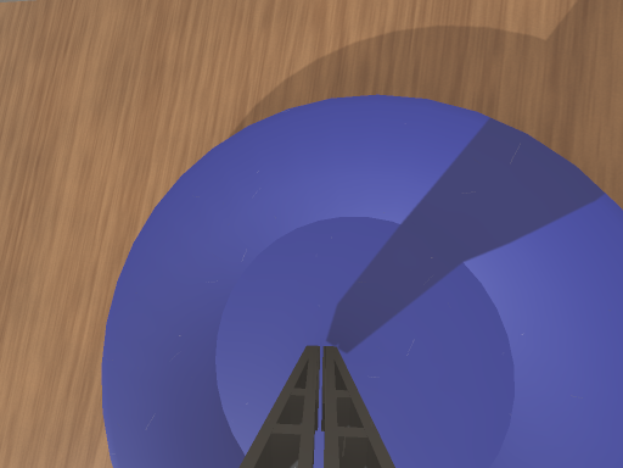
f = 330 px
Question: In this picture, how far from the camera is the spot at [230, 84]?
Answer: 0.145 meters, roughly.

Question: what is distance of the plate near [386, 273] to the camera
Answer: The depth is 0.116 meters.

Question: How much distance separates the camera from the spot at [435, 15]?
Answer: Roughly 0.127 meters from the viewpoint.

